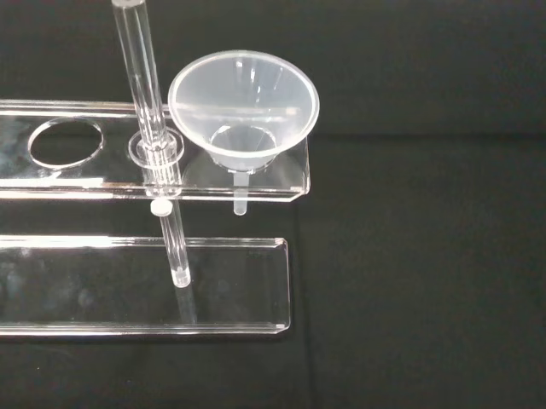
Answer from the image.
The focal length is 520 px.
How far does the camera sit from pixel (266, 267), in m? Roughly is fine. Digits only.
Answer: 0.50
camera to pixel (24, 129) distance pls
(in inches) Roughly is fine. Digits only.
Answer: 13
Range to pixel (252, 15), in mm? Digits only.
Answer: 751
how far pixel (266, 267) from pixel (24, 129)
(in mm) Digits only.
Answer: 245
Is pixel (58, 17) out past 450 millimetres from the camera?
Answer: Yes
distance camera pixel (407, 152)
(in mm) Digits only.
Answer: 605
